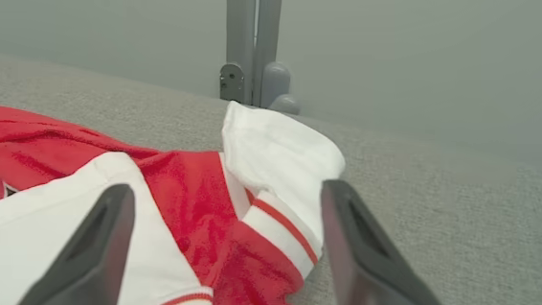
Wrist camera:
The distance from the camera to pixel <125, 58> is 740 millimetres.
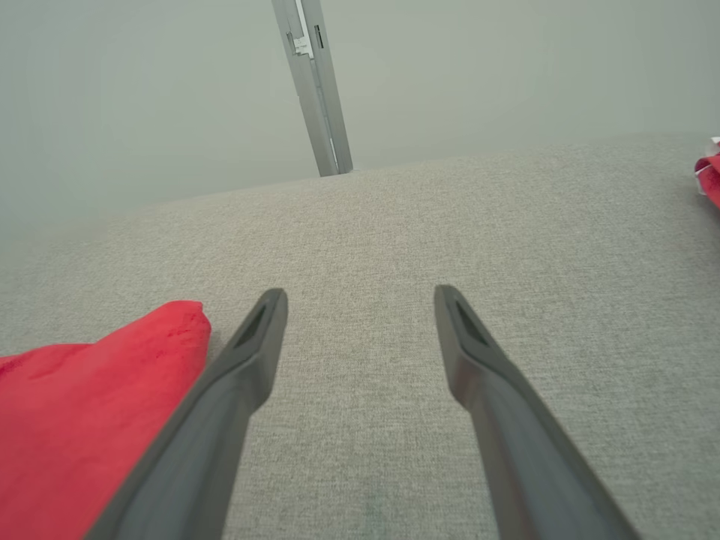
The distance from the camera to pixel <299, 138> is 742 millimetres.
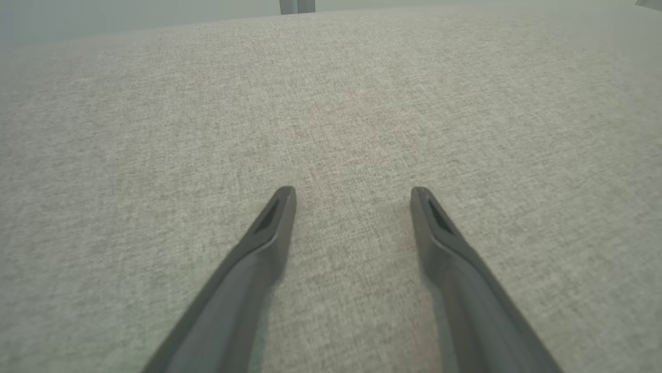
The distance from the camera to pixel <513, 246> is 94 millimetres.
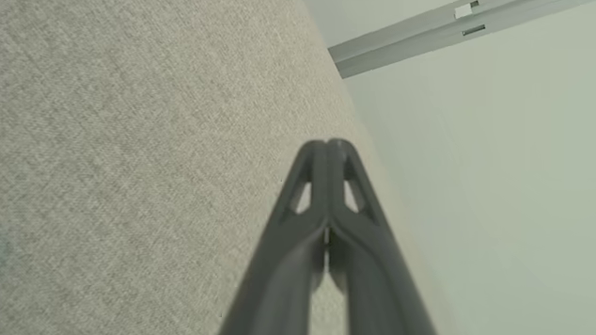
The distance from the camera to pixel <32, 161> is 150 millimetres.
